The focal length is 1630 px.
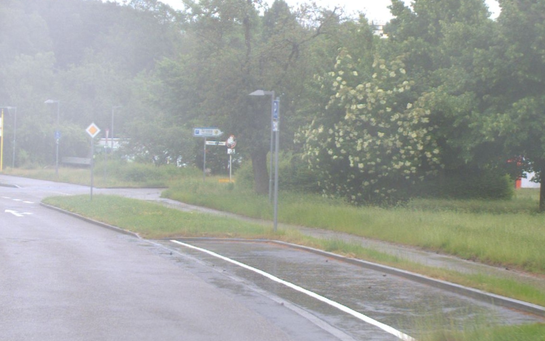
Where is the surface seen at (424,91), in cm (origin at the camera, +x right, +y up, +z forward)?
(472, 243, 5097)

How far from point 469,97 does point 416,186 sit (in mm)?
3798

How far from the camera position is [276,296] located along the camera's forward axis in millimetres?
20946

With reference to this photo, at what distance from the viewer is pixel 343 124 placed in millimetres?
52013

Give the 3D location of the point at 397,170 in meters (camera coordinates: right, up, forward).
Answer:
(3.78, -0.01, 49.73)

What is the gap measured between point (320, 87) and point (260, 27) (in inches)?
120

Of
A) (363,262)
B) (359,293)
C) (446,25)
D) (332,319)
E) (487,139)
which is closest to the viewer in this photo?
(332,319)

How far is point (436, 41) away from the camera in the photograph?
59566mm

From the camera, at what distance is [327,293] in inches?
853

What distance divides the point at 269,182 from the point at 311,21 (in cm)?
723

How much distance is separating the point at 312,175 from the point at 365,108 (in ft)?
44.0

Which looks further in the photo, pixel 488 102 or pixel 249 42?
pixel 249 42

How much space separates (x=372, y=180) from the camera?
5159 centimetres

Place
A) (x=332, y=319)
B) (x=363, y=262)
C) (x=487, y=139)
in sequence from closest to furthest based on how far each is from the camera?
1. (x=332, y=319)
2. (x=363, y=262)
3. (x=487, y=139)

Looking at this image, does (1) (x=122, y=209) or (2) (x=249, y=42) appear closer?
(1) (x=122, y=209)

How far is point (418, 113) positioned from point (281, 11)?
1172cm

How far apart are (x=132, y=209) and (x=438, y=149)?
974cm

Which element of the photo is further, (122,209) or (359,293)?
(122,209)

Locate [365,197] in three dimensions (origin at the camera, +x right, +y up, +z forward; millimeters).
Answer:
(2931, -850, 51696)

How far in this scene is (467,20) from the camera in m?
60.9

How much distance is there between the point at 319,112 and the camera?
50.9m

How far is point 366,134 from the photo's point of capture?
1951 inches

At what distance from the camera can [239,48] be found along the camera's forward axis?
199ft
